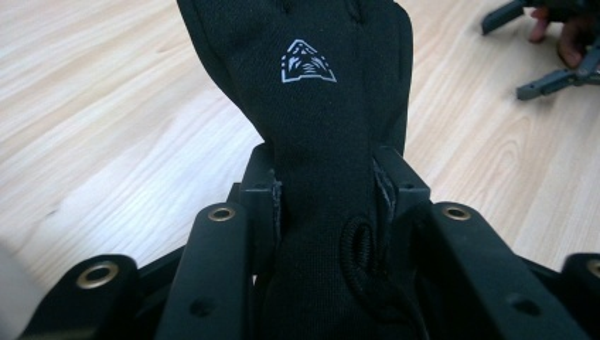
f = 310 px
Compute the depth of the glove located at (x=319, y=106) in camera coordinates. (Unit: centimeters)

9.1 centimeters.

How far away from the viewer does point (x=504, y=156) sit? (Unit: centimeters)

It's roughly 27.8 centimeters from the lens.

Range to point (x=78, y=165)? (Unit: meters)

0.222 meters from the camera.

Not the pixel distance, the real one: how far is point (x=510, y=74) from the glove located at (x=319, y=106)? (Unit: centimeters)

Estimated: 33.1 centimeters.

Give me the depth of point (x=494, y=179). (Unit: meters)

0.266 meters.

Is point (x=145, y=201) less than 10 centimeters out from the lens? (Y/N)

N

